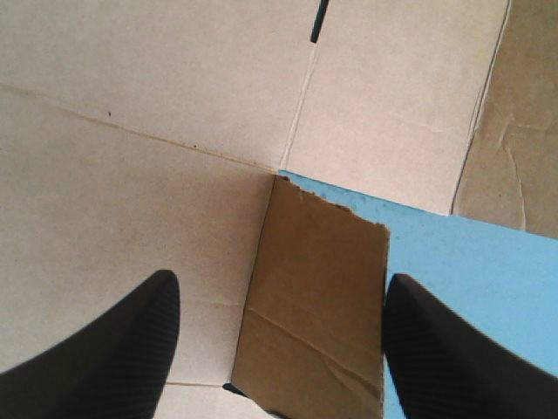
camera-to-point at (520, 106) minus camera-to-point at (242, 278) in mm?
55 mm
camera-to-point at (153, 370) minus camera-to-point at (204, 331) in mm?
-95 mm
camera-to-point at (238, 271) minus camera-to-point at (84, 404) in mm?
132 mm
